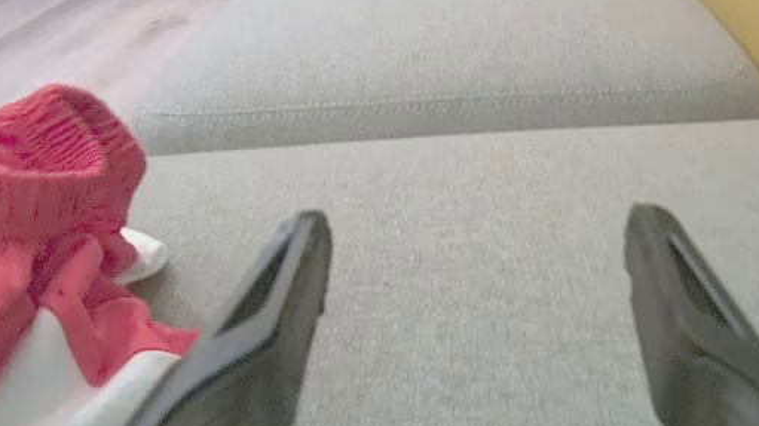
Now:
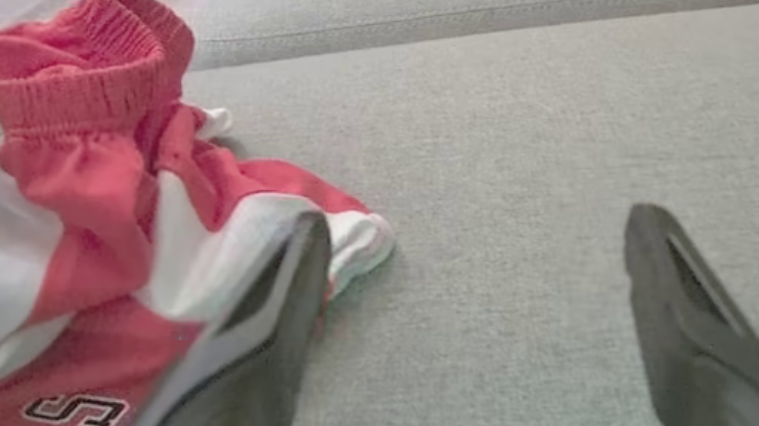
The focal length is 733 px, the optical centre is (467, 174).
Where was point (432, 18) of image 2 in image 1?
[396, 105]
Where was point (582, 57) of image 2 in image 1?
[545, 184]
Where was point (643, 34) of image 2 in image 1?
[612, 160]
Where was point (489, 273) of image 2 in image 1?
out of view
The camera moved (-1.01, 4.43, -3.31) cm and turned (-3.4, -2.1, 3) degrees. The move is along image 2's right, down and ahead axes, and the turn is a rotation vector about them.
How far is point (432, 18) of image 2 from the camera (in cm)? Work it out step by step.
In image 1: (396, 105)
Lens distortion: small
Corrected for the turn = (396, 105) rotated by (3.4, 2.1, -3) degrees = (418, 64)
Parallax in y = 64 − 18 = 46 px
Pixels from centre = 64 − 174 = -110 px
Depth = (focal length × move down − pixels from centre × move ahead) ÷ parallax = (733 × 4.43 − (-110) × (-3.31)) ÷ 46 = (3247.19 − 364.1) ÷ 46 = 2883.09 ÷ 46 = 62.7 cm
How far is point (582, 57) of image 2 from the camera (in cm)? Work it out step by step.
In image 1: (545, 184)
Lens distortion: small
Corrected for the turn = (545, 184) rotated by (3.4, 2.1, -3) degrees = (572, 136)
Parallax in y = 136 − 57 = 79 px
Pixels from centre = 136 − 174 = -38 px
Depth = (focal length × move down − pixels from centre × move ahead) ÷ parallax = (733 × 4.43 − (-38) × (-3.31)) ÷ 79 = (3247.19 − 125.78) ÷ 79 = 3121.41 ÷ 79 = 39.5 cm
